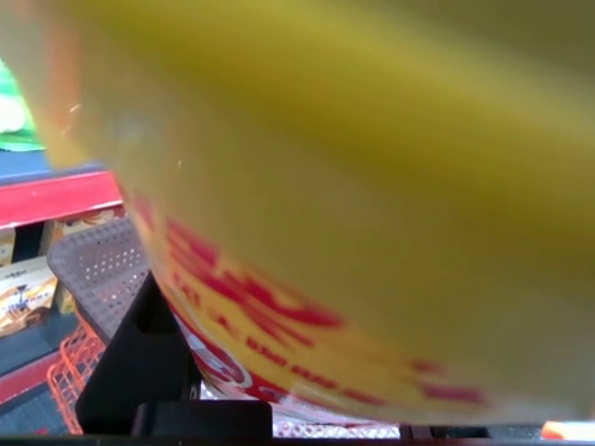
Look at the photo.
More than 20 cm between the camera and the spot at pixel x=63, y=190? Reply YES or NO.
YES

